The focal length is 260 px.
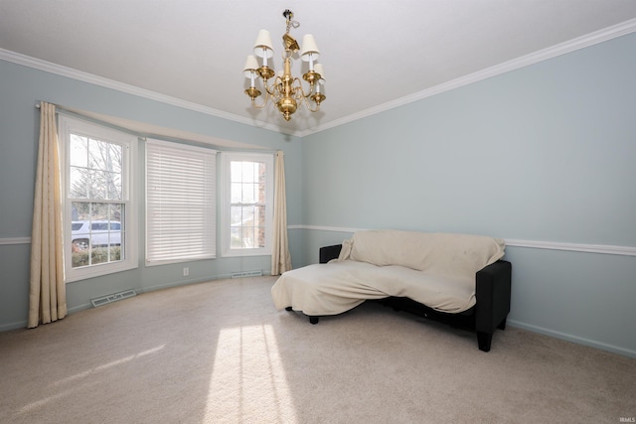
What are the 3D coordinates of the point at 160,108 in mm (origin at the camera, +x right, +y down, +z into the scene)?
(-2075, -1361, 3445)

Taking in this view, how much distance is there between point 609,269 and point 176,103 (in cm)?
498

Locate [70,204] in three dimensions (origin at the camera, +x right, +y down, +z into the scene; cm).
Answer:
(-278, -9, 294)

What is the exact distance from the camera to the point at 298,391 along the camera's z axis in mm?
1685

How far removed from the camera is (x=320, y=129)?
465 centimetres

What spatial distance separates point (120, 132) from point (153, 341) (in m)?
2.71

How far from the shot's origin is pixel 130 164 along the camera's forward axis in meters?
3.56

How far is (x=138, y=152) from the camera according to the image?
3.68 m

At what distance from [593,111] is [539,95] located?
44 cm

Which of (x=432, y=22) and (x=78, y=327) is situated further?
(x=78, y=327)

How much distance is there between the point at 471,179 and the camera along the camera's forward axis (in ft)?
9.64

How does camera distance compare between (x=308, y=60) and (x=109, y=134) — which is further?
(x=109, y=134)

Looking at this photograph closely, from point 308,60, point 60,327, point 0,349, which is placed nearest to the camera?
point 308,60

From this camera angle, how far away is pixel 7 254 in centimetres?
253

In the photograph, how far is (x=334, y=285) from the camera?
2670mm

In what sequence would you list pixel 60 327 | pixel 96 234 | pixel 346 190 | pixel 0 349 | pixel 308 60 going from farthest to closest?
pixel 346 190, pixel 96 234, pixel 60 327, pixel 0 349, pixel 308 60

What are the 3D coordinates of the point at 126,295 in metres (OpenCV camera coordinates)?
(-2.53, 1.10, 3.46)

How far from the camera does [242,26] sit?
2137 mm

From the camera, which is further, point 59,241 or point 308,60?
point 59,241

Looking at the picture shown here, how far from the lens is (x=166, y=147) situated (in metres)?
3.90

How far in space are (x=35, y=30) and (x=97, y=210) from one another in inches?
73.5

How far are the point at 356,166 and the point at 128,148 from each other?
127 inches

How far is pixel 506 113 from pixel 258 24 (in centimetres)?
254
